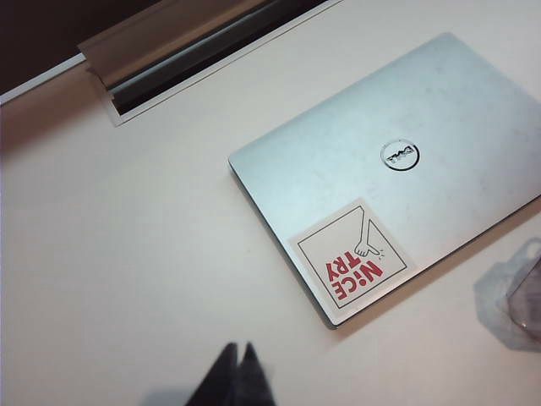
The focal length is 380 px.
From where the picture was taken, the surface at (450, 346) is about 0.349 m away.
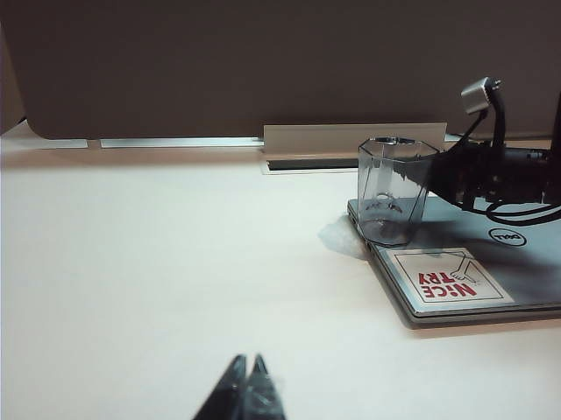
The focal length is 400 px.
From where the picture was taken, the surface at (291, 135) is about 0.757 m away.
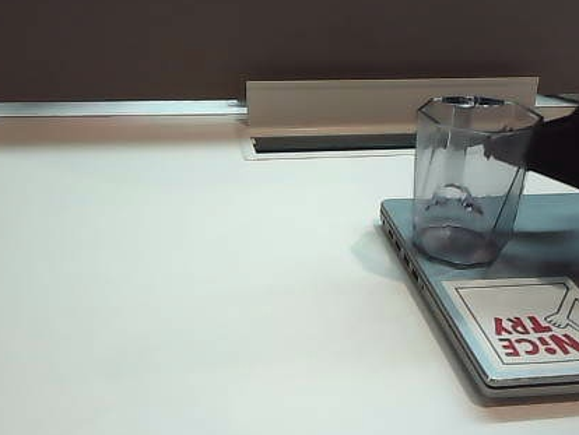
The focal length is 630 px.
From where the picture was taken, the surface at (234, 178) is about 0.626 m away.
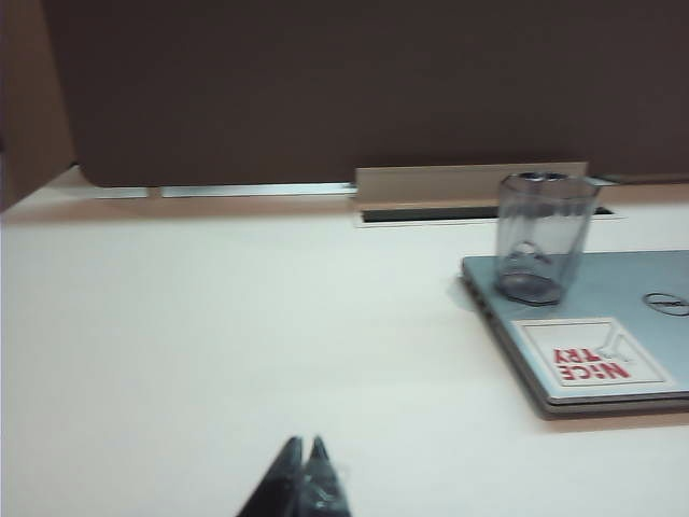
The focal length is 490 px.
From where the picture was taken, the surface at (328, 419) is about 0.343 m away.
